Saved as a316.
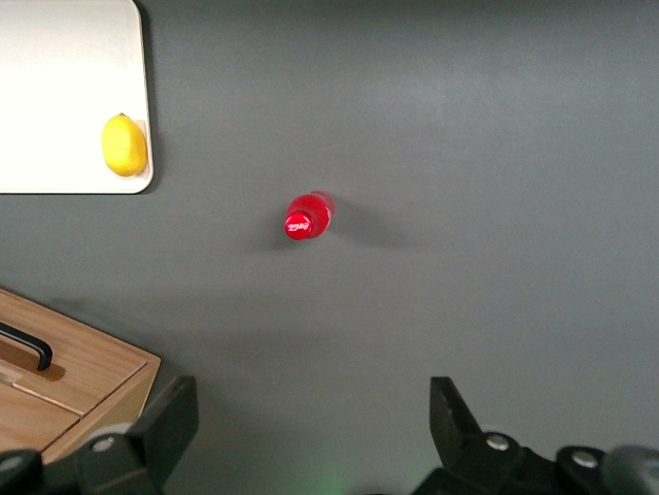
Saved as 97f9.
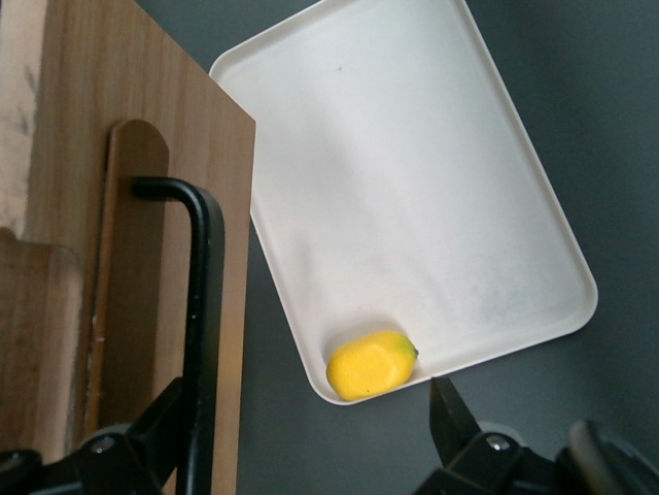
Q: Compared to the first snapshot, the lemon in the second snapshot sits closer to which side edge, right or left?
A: Right.
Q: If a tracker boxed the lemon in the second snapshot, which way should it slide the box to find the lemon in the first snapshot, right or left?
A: Left.
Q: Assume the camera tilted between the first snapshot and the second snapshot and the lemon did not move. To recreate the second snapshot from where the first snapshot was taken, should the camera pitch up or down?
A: Up.
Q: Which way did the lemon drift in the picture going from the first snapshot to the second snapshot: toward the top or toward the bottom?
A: Toward the bottom.
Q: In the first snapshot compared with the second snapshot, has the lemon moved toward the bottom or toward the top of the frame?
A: Toward the top.
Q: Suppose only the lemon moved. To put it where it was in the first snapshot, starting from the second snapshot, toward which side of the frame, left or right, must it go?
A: Left.
